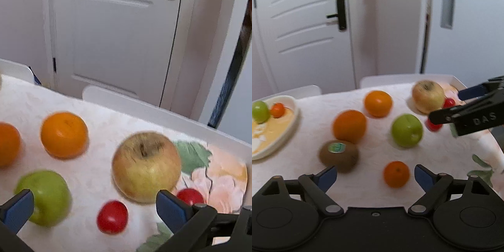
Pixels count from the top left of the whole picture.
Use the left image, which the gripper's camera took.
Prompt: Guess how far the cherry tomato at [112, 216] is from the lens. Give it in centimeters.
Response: It's about 20.5cm away.

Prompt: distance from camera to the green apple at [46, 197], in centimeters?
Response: Depth: 19.4cm.

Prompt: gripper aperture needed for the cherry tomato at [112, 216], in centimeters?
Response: Best guess: 3.0cm.

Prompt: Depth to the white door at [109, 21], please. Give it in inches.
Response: It's roughly 44.1in from the lens.

